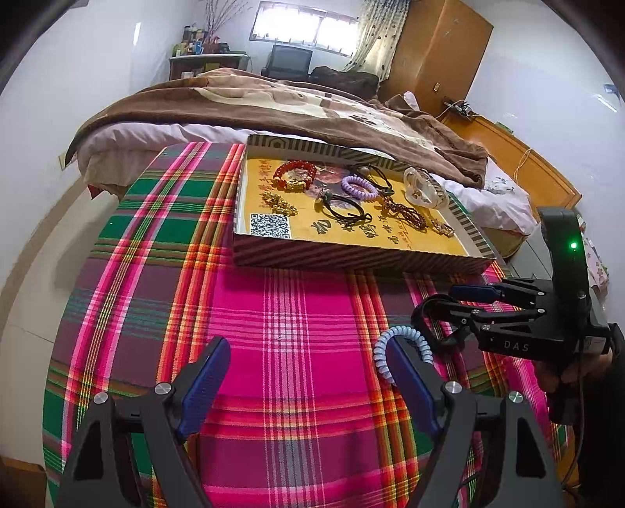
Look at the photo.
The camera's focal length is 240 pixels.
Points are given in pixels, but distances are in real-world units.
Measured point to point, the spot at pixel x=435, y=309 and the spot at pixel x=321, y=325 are 111 millimetres apart.
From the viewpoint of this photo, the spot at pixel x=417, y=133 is 1271 millimetres away.
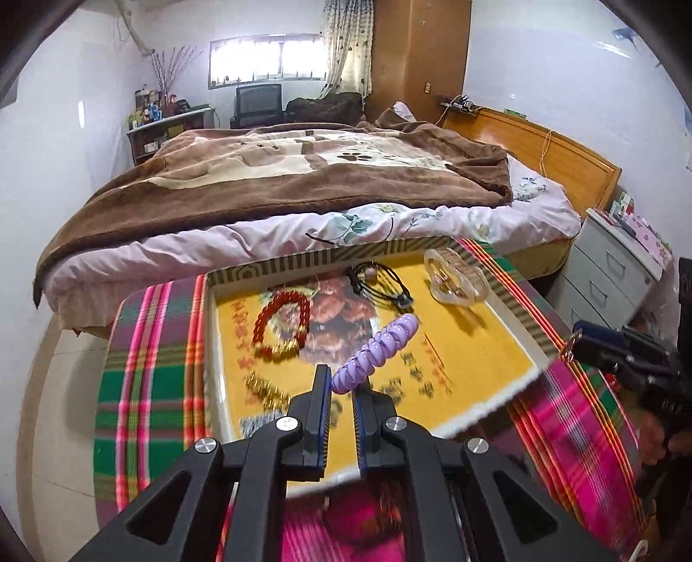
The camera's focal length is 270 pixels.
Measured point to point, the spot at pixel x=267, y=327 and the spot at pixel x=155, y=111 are 2464 millimetres apart.
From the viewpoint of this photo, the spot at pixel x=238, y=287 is 286 millimetres away.
